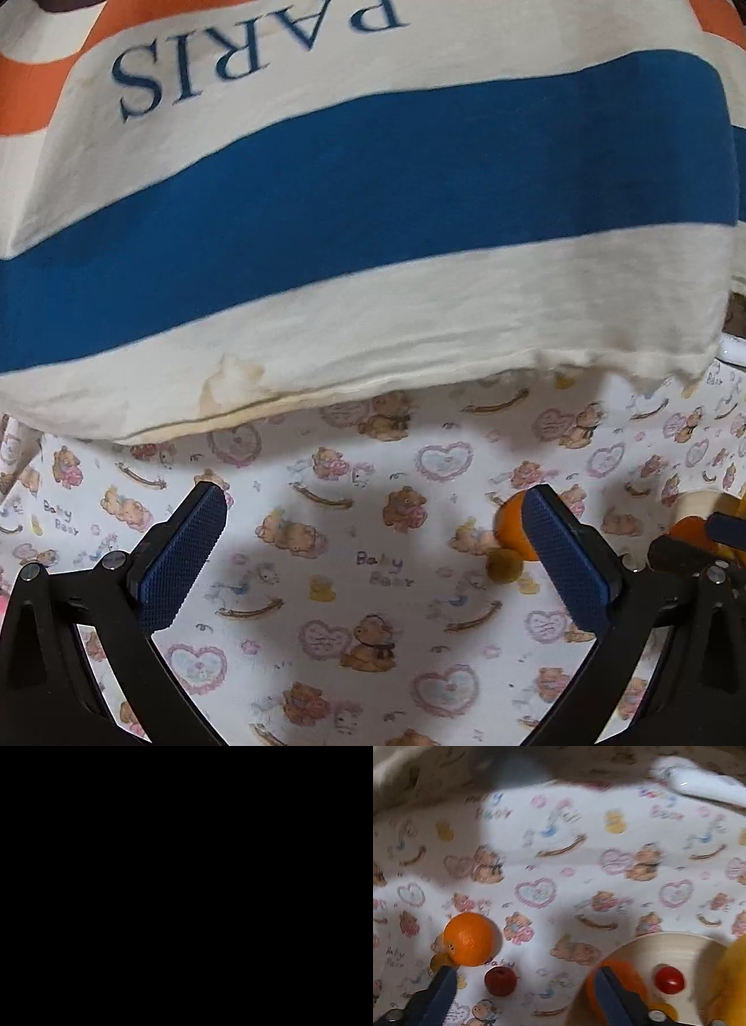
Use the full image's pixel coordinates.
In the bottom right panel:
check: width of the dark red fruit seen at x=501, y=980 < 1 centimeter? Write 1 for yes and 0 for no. 0
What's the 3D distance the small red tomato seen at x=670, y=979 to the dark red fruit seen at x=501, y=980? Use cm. Best guess: 13.9 centimeters.
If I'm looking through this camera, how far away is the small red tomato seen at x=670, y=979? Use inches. It's 6.1 inches away.
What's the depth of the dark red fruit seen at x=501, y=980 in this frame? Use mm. 183 millimeters from the camera.
